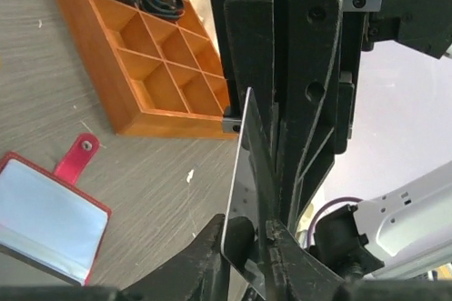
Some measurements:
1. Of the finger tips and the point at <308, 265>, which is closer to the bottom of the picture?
The point at <308, 265>.
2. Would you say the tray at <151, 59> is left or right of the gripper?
Left.
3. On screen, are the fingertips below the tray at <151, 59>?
Yes.
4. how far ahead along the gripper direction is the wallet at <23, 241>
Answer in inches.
Approx. 2.7 in.
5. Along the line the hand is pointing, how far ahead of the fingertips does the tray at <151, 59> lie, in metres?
Approx. 0.350 m.
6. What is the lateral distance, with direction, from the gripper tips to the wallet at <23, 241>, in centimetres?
Left by 16.8 cm.
